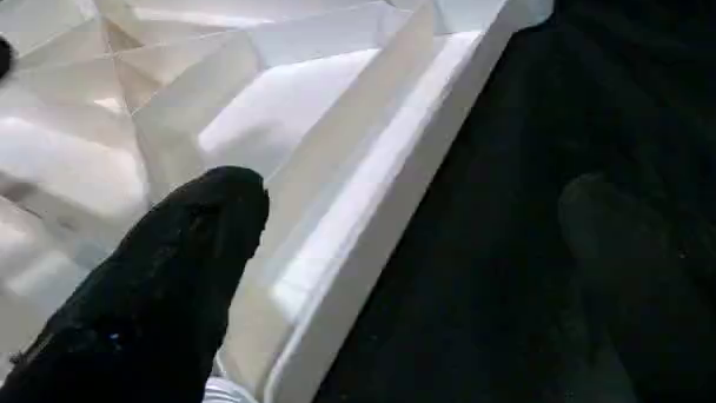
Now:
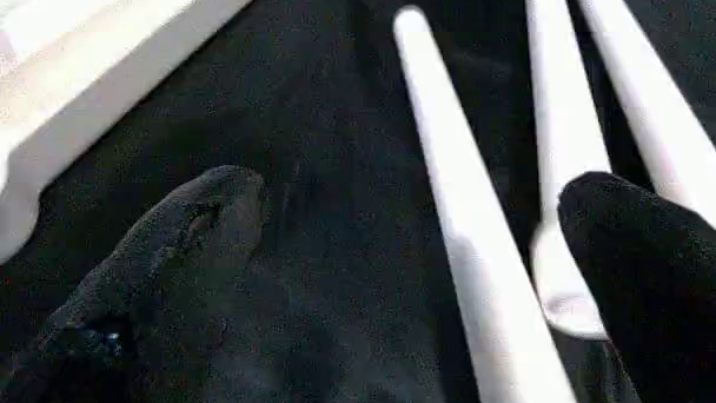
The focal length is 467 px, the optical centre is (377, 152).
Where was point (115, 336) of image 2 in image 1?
on the gripper
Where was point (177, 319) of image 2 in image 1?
on the gripper
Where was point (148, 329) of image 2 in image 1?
on the gripper
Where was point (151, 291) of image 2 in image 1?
on the gripper
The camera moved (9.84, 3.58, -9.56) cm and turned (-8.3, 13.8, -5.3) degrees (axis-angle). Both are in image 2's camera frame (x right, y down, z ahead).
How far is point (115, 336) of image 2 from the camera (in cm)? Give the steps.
In image 1: it moves with the camera, so can't triangulate
Depth by eye ~ 5.6 cm
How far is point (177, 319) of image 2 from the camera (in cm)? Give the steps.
In image 1: it moves with the camera, so can't triangulate
Depth by eye ~ 6.8 cm
